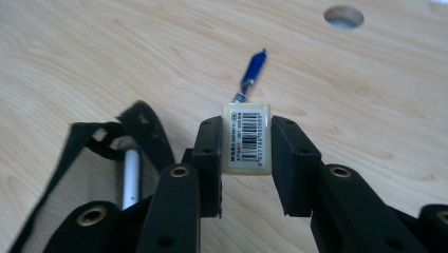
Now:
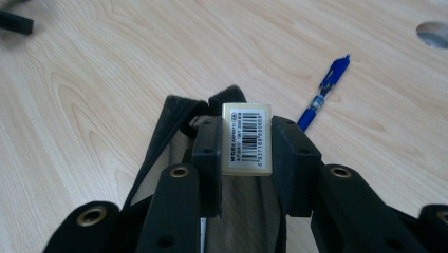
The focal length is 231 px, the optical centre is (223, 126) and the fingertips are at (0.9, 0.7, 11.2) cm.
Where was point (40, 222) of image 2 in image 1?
out of view
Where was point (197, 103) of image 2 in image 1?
[104, 126]
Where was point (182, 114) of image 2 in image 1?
[85, 139]
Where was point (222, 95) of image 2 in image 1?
[129, 114]
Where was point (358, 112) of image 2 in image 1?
[280, 101]
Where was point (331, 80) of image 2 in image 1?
[249, 76]
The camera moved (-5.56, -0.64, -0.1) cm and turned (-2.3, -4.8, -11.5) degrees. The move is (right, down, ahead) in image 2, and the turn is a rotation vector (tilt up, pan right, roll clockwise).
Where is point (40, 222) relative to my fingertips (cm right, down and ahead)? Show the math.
In image 1: out of view, so can't triangulate
Depth ≈ 20.7 cm
Right of the camera ≈ -16.6 cm
Down from the camera ≈ 8.8 cm
Offset = (right, down, depth) - fingertips = (-16.6, 8.8, 20.7) - (0.9, 0.7, 11.2) = (-17.5, 8.1, 9.5) cm
Between the fingers? no
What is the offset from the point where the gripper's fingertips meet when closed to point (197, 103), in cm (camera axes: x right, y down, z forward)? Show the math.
In image 1: (104, 126)
Lens distortion: small
With the camera's turn undone = (104, 126) rotated by (2.3, 4.8, 11.5) degrees = (130, 96)
Disparity in x = 130 - 197 = -67 px
Pixels from centre = 130 - 223 = -93 px
Depth = (focal length × move right - pixels from centre × move ahead) / disparity = (231 × (-5.56) - (-93) × (-0.1)) / (-67) = (-1284.36 - 9.3) / (-67) = -1293.66 / (-67) = 19.3 cm
Right of the camera = (x - centre x) × depth / focal length = (197 - 223) × 19.3 / 231 = -2.2 cm
Down from the camera = (y - centre y) × depth / focal length = (103 - 126) × 19.3 / 231 = -1.9 cm
Offset = (right, down, depth) - fingertips = (-2.2, -1.9, 19.3) - (0.9, 0.7, 11.2) = (-3.1, -2.6, 8.1) cm
Between the fingers? no
